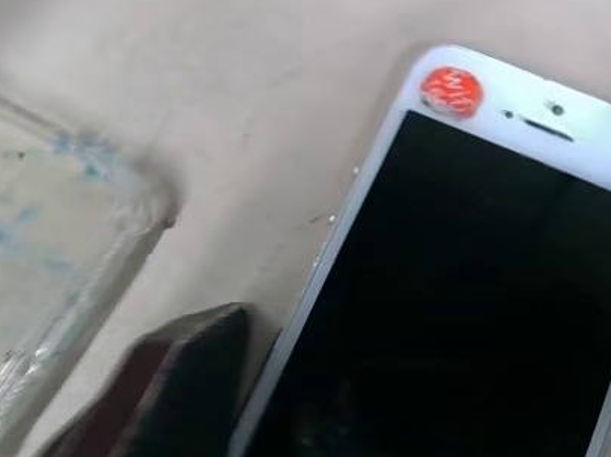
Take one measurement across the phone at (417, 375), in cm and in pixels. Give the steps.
Actual size ≈ 5.3 cm
Opposite edges: (284, 329), (605, 441)
Apparent size = √((605 − 284)² + (441 − 329)²) = 340 px
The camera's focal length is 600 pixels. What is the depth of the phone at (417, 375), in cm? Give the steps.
Depth = focal length × actual size / apparent size = 600 × 5.3 / 340 = 9.4 cm
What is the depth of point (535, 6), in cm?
11.5
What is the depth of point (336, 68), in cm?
11.1
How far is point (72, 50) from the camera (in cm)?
11.1
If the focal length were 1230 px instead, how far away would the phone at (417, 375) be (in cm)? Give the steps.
Depth = focal length × actual size / apparent size = 1230 × 5.3 / 340 = 19.2 cm
